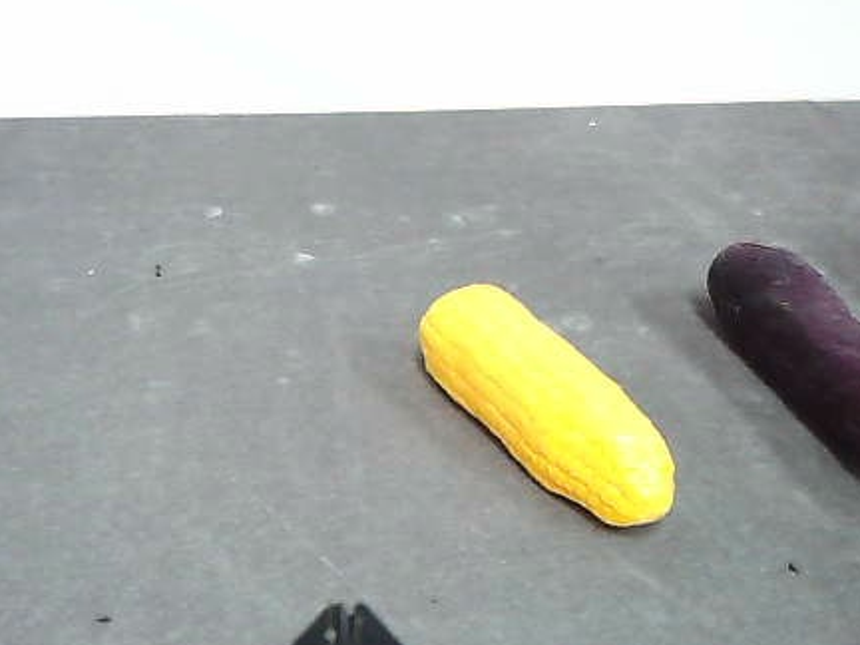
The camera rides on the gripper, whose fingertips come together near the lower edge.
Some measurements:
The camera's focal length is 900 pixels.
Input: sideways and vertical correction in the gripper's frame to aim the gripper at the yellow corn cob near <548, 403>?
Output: 7.1 cm right; 2.2 cm down.
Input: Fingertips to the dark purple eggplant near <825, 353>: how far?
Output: Approximately 29.1 cm.
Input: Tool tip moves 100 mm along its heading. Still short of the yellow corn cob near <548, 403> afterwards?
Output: Yes.
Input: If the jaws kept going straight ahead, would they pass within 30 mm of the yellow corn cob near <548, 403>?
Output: No.
